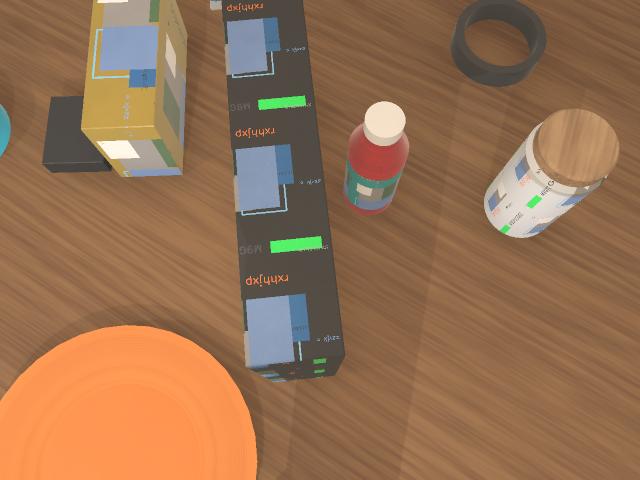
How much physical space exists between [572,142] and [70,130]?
44.8 centimetres

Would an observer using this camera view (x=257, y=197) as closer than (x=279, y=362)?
No

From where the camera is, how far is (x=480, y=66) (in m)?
0.55

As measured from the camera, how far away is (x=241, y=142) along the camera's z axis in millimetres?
329

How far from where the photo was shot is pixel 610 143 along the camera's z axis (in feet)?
1.30

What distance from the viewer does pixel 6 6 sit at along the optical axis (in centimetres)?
59.5

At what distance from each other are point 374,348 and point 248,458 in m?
0.14

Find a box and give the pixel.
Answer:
(280, 194)

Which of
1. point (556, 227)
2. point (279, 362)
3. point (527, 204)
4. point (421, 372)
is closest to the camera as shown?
point (279, 362)

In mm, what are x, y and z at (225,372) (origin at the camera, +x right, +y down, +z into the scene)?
(-81, 114, 464)

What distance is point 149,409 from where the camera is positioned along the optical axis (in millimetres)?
467

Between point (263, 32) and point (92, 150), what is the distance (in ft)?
0.82

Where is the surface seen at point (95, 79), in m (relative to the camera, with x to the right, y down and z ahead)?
(-0.189, -0.135, 0.456)

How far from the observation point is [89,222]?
0.52m

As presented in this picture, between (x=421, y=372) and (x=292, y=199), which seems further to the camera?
(x=421, y=372)

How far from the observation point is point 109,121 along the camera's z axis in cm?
44.4

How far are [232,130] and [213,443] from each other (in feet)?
0.89

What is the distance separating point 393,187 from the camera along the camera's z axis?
475mm
